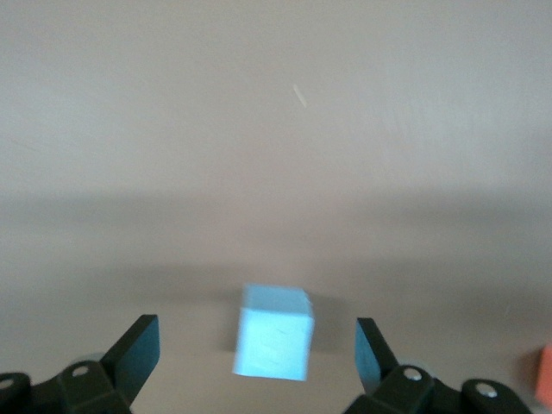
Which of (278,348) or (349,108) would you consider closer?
(278,348)

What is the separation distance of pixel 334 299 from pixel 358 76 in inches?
8.43

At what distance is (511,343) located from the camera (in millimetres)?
344

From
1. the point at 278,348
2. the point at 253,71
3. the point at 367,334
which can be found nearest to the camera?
the point at 367,334

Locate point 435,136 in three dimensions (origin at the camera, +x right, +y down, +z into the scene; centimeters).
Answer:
(14.8, -7.0, 31.4)

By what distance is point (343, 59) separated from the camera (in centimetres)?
30.2

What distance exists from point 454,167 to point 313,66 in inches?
6.45

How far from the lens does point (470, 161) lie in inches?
12.52

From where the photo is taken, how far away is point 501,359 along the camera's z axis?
1.137 ft

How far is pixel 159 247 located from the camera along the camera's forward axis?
32.3 cm

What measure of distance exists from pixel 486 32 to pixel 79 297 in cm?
46.1

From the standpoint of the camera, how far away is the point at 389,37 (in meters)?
0.301

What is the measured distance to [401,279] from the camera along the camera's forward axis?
0.332m

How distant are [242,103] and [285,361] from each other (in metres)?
0.222

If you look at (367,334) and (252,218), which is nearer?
(367,334)

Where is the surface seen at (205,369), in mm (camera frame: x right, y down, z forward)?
(-75, 163, 341)

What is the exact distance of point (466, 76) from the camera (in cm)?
30.7
